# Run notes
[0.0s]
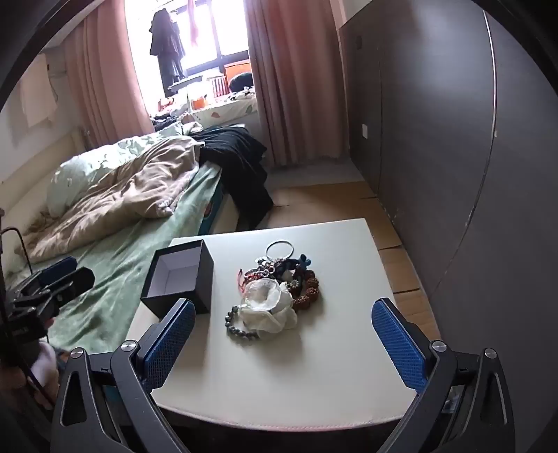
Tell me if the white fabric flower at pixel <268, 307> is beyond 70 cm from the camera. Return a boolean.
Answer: false
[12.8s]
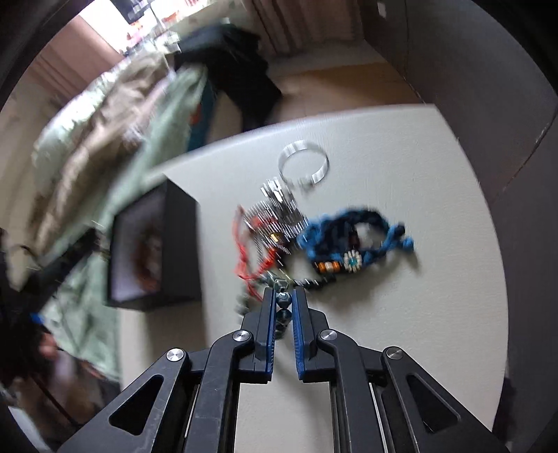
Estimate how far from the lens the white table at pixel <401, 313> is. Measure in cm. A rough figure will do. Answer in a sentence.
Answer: The white table at pixel <401, 313> lies at roughly 14 cm from the camera.
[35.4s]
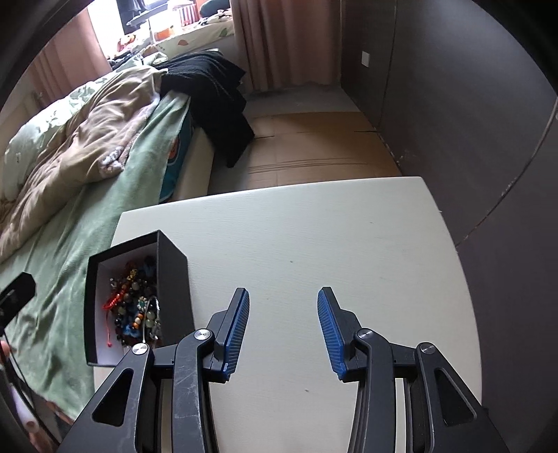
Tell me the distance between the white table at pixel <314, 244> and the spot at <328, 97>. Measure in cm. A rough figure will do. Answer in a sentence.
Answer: The estimated distance from the spot at <328, 97> to the white table at pixel <314, 244> is 144 cm.
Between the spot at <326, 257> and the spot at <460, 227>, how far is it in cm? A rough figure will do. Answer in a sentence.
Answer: The distance separating the spot at <460, 227> and the spot at <326, 257> is roughly 59 cm.
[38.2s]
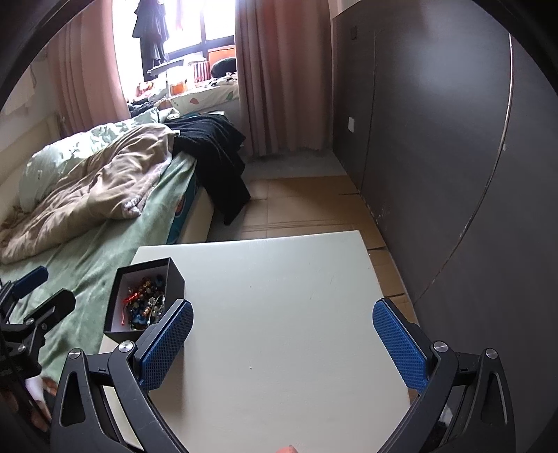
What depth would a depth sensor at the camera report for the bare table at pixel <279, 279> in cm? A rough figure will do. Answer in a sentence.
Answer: The bare table at pixel <279, 279> sits 31 cm from the camera.
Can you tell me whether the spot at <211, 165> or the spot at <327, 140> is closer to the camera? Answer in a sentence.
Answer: Between the spot at <211, 165> and the spot at <327, 140>, the one that comes first in depth is the spot at <211, 165>.
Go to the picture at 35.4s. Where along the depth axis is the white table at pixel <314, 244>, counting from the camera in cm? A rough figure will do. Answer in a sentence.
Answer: The white table at pixel <314, 244> has a depth from the camera of 21 cm.
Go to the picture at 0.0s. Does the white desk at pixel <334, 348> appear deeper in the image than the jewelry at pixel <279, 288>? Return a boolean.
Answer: false
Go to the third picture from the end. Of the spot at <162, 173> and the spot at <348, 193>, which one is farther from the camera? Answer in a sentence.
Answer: Given the spot at <348, 193> and the spot at <162, 173>, the farther one from the lens is the spot at <162, 173>.
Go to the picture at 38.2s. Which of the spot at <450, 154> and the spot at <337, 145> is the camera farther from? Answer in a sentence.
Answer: Depth comparison of the spot at <450, 154> and the spot at <337, 145>: the farther is the spot at <337, 145>.
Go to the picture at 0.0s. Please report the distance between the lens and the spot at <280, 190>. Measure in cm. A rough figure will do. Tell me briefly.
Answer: The spot at <280, 190> is at a depth of 149 cm.
